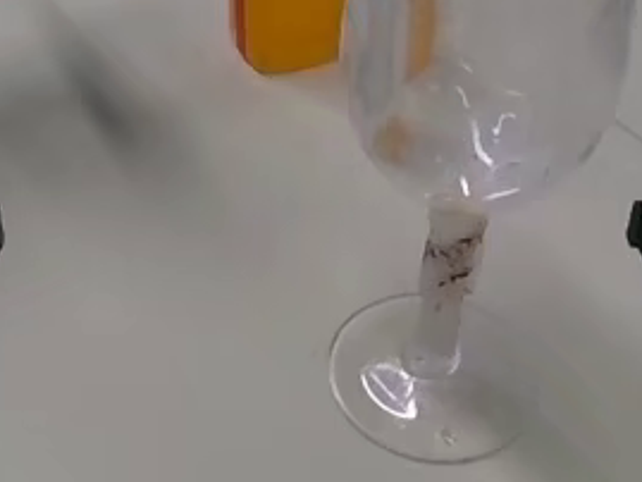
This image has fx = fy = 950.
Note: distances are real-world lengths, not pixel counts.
line length the spot at pixel (471, 46) to the spot at pixel (137, 170)	8.5 in.
camera depth of the spot at pixel (466, 227)	10.3 in.
the spot at pixel (471, 46)/the spot at pixel (309, 435) closer to camera	The spot at pixel (471, 46).
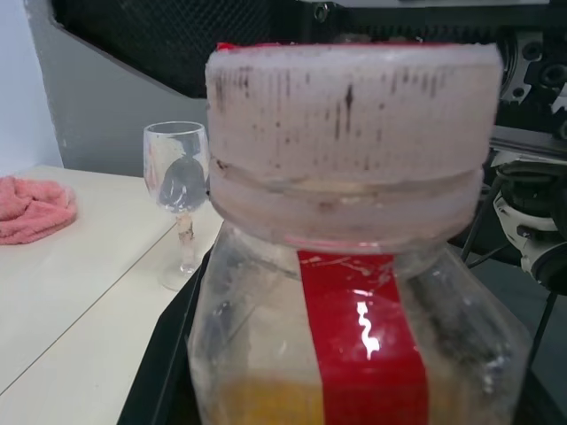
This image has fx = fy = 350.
line length the spot at pixel (189, 312) to the spot at pixel (52, 73)	32.8 in.
camera depth of the spot at pixel (93, 317)	13.4 in.
the spot at pixel (52, 73)/the spot at pixel (249, 122) closer to camera	The spot at pixel (249, 122).
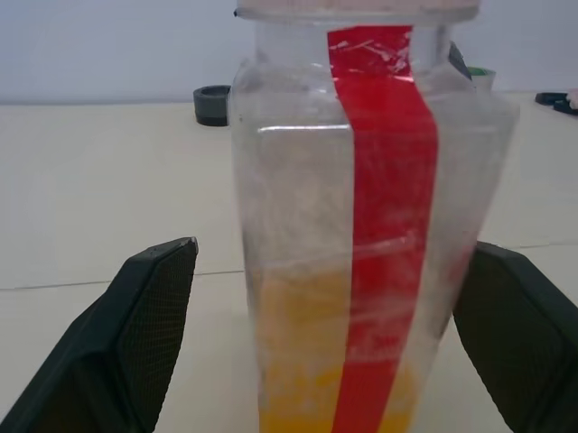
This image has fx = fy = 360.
line length the spot at pixel (323, 405) to the spot at pixel (198, 115)	16.2 in.
camera depth of the spot at pixel (162, 286)	2.9 in.
the spot at pixel (469, 293)/the spot at pixel (198, 115) closer to camera	The spot at pixel (469, 293).
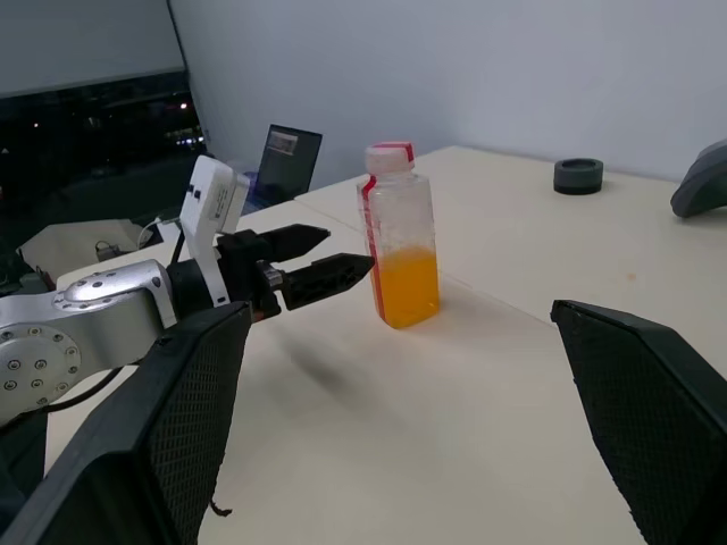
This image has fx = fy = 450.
line length the spot at pixel (184, 308) to the spot at pixel (281, 414)	4.2 in.
camera depth of the spot at pixel (281, 414)	13.0 in.
the spot at pixel (567, 323)/the spot at pixel (205, 388) closer to camera	The spot at pixel (205, 388).
